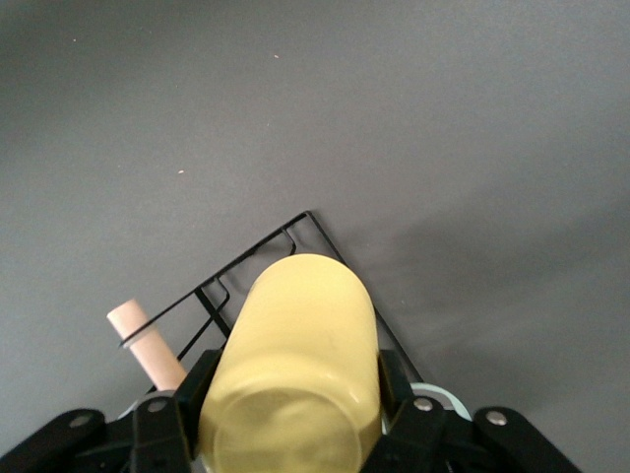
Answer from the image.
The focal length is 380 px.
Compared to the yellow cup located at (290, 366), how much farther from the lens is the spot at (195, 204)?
235 millimeters
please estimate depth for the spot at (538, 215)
309 millimeters
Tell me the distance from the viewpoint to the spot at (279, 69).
318 millimeters
